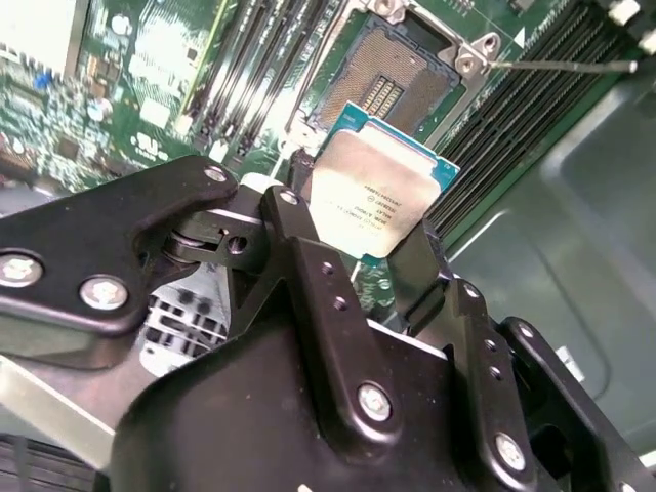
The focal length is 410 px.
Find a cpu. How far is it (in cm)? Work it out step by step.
Position in the image: (381, 200)
Opposite edges: (317, 159), (420, 220)
Size in pixels = sqrt((420 - 317)^2 + (220 - 159)^2) = 120 px
Physical size ≈ 4.4 cm
Distance from the camera = focal length * physical size / size in pixels = 410 * 4.4 / 120 = 15.0 cm
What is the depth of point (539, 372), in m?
0.105
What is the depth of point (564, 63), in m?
0.144
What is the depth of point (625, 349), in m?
0.138
